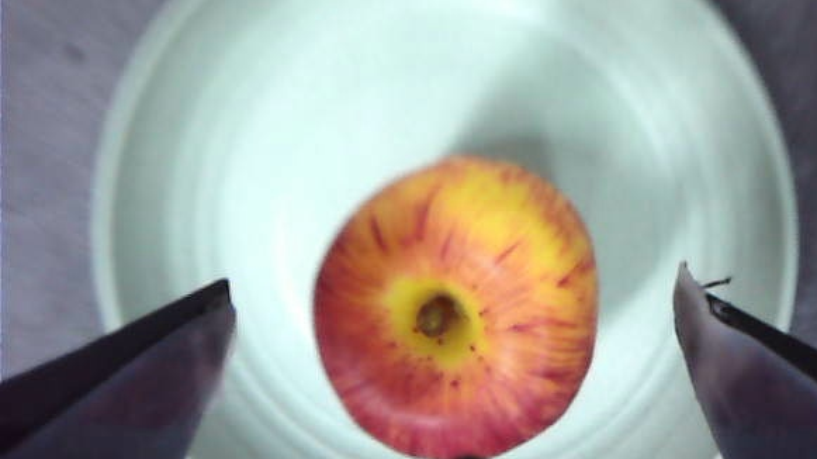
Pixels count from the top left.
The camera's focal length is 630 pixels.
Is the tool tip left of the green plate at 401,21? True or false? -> False
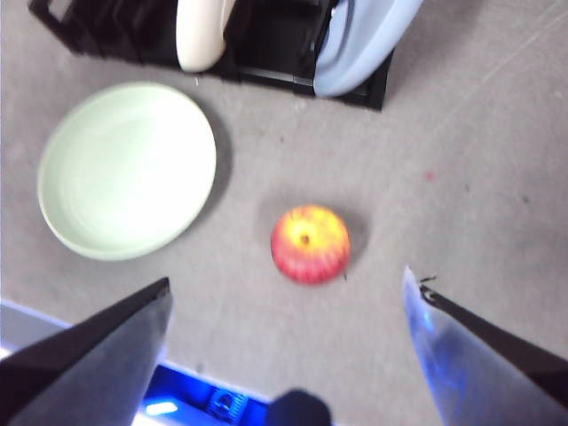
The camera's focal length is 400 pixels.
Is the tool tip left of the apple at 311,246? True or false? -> True
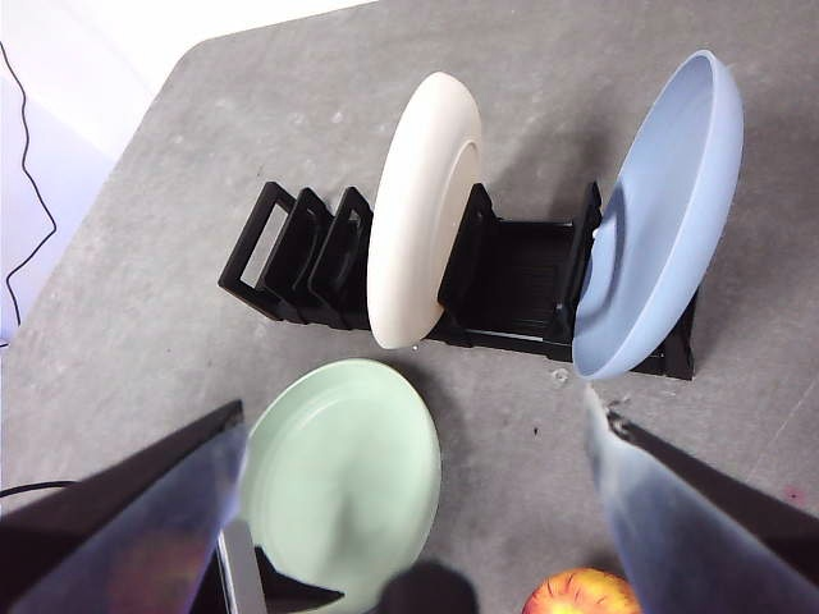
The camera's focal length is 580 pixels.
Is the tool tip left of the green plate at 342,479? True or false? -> False
